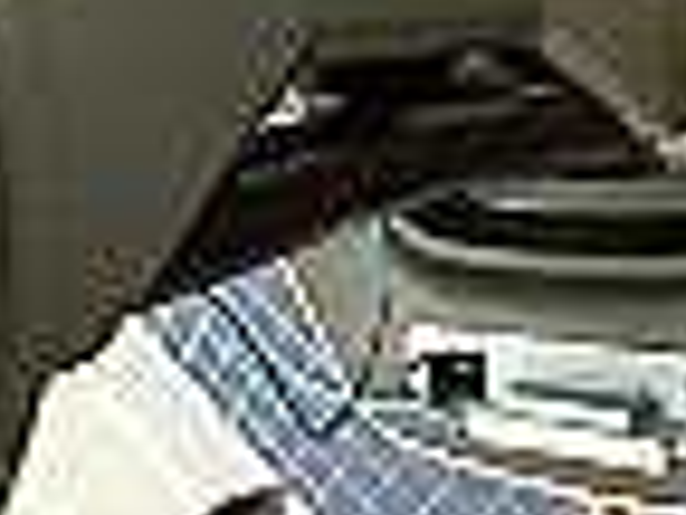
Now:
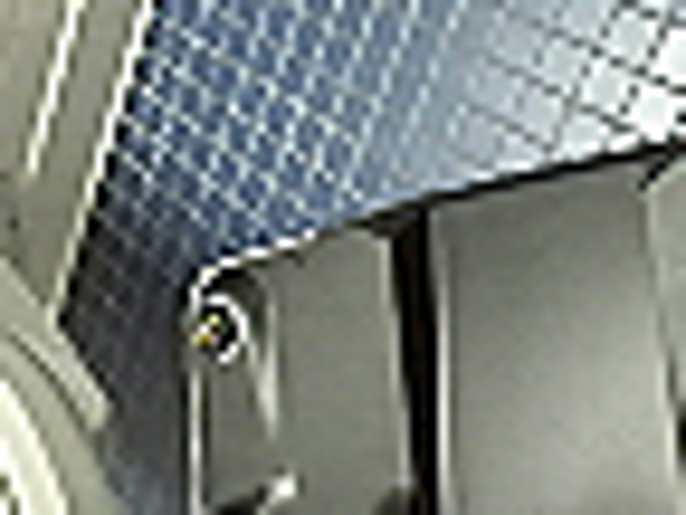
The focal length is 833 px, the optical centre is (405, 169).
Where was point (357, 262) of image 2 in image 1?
out of view
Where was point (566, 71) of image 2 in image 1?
out of view
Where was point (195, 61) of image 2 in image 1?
out of view
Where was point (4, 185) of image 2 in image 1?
out of view
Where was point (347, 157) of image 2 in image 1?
out of view
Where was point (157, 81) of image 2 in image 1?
out of view
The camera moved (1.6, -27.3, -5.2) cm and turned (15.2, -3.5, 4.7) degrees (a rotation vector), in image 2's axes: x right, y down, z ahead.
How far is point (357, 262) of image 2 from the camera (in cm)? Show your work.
Same point in image 1: out of view, so can't triangulate
Depth ≈ 63.1 cm
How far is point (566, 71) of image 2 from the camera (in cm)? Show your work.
Same point in image 1: out of view, so can't triangulate
Depth ≈ 79.2 cm
